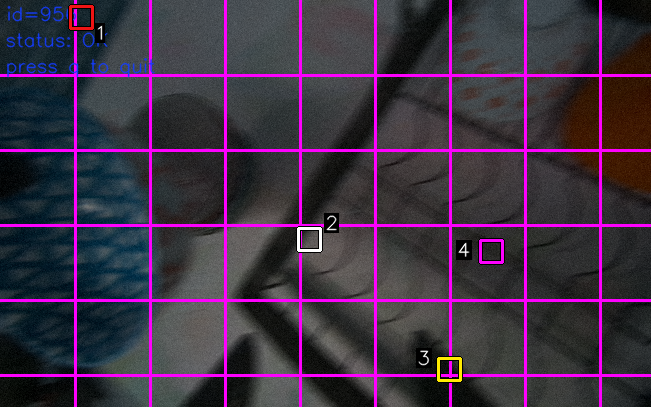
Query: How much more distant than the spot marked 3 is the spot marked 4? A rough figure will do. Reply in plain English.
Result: The depth gap between the spot marked 3 and the farther spot marked 4 is 0.14 m.
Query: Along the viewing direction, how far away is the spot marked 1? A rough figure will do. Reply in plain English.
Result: The camera depth at the spot marked 1 is 0.45 m.
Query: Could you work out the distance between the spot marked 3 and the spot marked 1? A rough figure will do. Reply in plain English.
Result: The spot marked 1 lies at a distance from the spot marked 3 of about 0.77 m.
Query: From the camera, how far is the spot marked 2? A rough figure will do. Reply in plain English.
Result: The distance between the lens and the spot marked 2 is 0.27 m.
